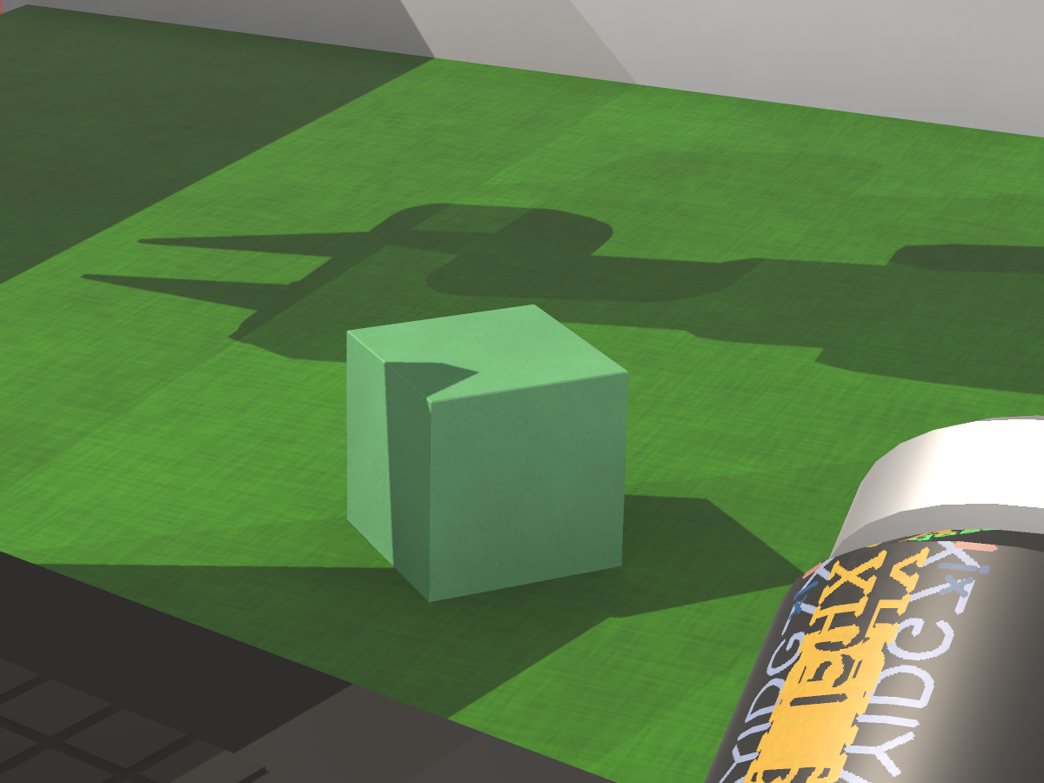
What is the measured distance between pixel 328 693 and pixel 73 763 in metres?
0.053

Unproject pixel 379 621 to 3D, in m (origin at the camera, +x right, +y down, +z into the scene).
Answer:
(-0.030, 0.049, 0.560)

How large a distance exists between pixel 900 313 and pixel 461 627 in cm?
23.6

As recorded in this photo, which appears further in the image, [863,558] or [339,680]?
[339,680]

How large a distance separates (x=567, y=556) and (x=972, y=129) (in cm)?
40.1

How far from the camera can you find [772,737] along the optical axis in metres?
0.272

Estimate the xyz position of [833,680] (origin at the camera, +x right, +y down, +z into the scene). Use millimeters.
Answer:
(32, 30, 270)

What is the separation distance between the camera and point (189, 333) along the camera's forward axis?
2.362 feet

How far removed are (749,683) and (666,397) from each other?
1.296 feet

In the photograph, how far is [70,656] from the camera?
0.516 m

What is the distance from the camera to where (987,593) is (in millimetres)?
266

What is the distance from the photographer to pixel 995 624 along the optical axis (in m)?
0.263

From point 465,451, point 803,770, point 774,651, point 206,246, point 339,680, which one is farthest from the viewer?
point 206,246

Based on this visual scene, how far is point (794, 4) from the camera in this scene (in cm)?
94.2

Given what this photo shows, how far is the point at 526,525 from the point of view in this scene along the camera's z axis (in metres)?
0.573

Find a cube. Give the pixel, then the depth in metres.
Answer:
(485,450), 0.561 metres

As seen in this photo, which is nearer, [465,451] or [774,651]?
[774,651]

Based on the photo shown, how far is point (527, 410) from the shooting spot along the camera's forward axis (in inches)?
22.14
